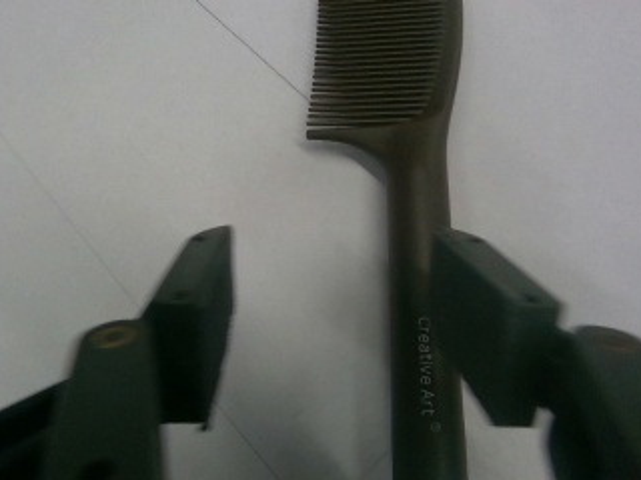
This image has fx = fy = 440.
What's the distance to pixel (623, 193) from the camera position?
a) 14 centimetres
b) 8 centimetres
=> a
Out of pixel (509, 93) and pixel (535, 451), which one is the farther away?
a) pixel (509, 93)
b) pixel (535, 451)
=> a
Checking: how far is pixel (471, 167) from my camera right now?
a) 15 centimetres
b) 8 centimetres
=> a
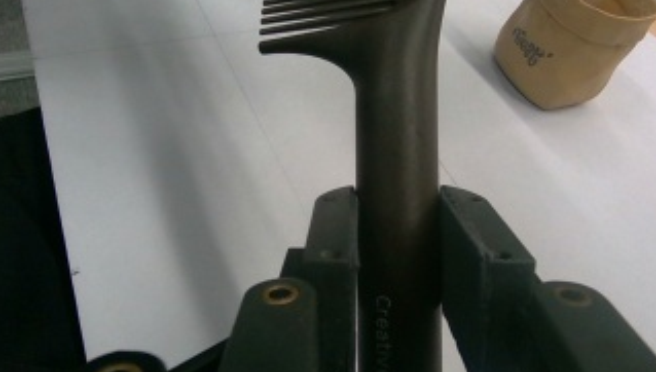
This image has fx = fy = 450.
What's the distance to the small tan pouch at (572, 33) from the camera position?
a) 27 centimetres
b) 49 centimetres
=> a
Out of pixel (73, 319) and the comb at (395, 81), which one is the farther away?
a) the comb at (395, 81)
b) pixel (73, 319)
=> b
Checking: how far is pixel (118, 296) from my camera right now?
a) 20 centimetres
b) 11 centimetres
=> a
